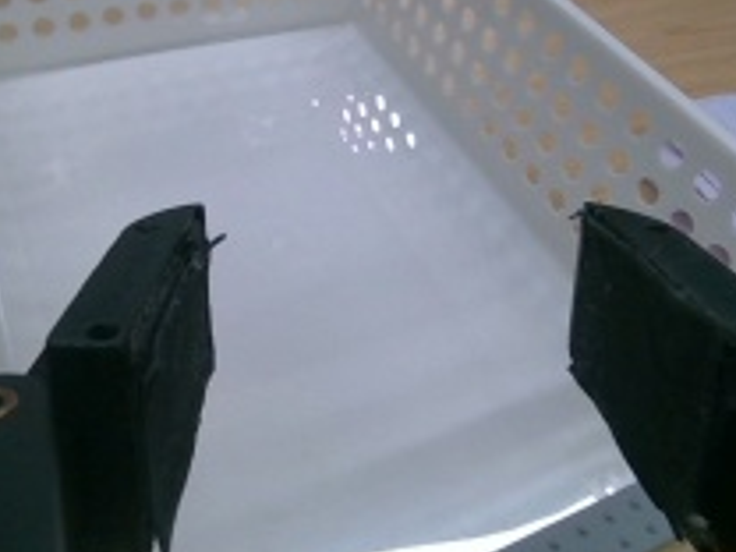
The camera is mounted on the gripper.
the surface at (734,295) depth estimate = 8.1 cm.
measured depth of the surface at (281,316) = 25.7 cm.
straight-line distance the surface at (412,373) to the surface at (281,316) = 4.7 cm.
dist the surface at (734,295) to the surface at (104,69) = 30.7 cm.
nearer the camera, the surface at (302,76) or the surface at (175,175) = The surface at (175,175).
